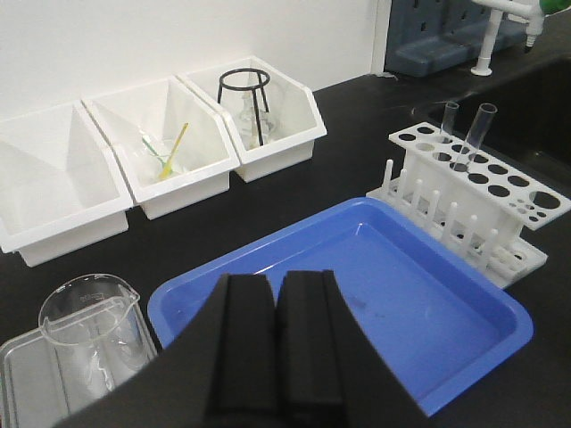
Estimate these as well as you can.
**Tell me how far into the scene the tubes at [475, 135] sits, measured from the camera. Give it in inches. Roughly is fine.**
about 20 inches

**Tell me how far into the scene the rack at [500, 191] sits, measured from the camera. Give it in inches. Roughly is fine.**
about 20 inches

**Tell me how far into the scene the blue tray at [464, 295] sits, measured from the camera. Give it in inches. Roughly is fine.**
about 19 inches

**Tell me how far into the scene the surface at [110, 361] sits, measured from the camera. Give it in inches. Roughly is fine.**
about 16 inches

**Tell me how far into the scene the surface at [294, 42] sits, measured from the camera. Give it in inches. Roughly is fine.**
about 34 inches

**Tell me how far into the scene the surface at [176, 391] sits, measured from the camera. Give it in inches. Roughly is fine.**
about 3 inches

